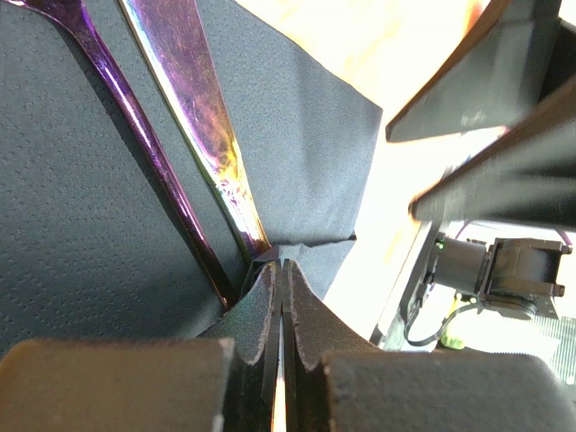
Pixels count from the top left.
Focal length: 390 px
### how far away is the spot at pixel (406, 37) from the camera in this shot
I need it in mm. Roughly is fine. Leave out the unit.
245

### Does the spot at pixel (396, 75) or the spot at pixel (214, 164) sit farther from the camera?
spot at pixel (396, 75)

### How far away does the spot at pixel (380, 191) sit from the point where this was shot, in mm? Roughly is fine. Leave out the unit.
274

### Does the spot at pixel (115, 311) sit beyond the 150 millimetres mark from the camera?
No

